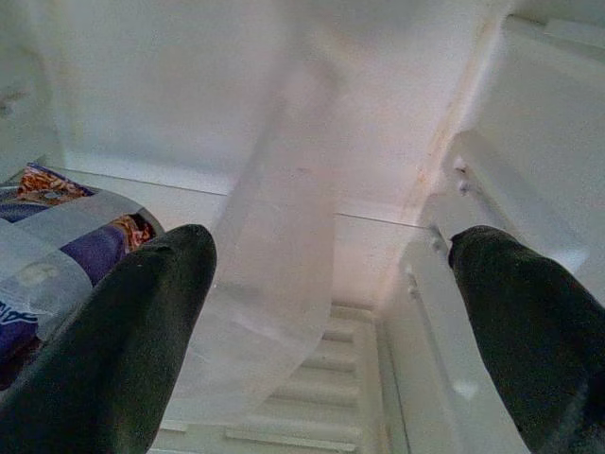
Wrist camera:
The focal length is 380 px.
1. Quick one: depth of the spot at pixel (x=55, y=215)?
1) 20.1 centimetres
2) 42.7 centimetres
1)
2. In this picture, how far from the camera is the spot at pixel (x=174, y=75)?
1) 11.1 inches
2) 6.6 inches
1)
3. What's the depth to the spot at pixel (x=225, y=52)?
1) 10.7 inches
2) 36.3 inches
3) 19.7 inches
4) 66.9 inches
1)
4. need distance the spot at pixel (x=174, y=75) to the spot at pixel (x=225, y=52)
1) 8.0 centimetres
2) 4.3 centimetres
2)
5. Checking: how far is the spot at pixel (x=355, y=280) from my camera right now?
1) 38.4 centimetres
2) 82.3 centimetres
1)
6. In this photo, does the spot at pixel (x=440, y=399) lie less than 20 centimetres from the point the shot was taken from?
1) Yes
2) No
2)
